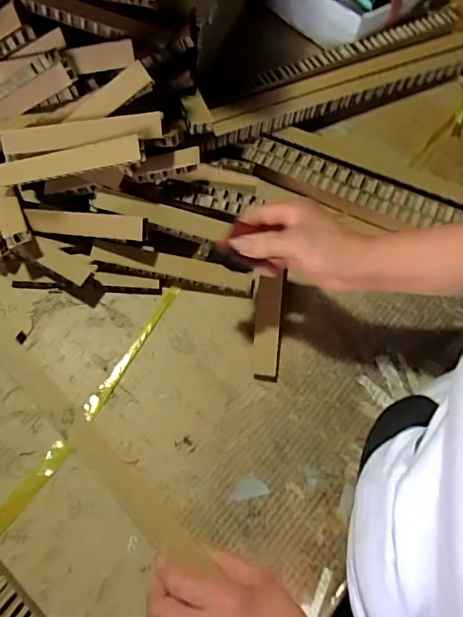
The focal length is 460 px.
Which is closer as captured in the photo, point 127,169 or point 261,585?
point 261,585

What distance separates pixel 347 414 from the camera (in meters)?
0.556

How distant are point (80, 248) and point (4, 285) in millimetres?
110

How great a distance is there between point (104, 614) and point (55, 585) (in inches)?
2.19

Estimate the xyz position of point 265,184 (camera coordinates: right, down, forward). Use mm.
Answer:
(40, -160, 598)

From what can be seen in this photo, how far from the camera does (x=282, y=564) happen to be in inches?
19.64

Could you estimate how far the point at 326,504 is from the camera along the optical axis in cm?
52.3

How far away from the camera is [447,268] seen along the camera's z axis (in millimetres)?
428

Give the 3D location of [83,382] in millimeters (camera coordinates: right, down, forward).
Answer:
(-174, 86, 527)

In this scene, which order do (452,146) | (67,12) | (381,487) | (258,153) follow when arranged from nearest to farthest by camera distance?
(381,487), (67,12), (258,153), (452,146)

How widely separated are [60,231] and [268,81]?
1.199ft

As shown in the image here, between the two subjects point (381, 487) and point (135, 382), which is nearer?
point (381, 487)

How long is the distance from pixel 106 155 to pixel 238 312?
0.244 metres

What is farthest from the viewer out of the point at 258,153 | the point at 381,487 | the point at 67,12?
the point at 258,153

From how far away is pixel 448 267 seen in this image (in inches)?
16.81

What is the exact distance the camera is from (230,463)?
524 mm

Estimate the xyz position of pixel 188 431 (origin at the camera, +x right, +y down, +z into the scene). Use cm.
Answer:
(-5.2, 13.6, 53.2)

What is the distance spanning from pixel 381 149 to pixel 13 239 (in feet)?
1.675

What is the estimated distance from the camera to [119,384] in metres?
0.537

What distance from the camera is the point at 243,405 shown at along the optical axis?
1.796 ft

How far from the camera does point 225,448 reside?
529mm

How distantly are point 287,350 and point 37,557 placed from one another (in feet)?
1.143

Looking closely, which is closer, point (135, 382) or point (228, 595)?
point (228, 595)
